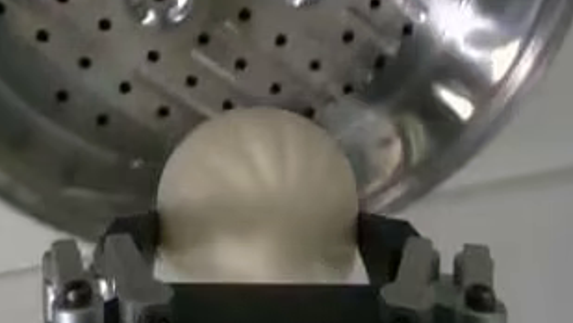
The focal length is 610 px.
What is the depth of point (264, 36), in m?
0.33
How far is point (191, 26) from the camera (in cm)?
31.8
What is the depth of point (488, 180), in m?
0.57
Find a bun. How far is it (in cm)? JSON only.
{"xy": [256, 184], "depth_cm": 22.1}
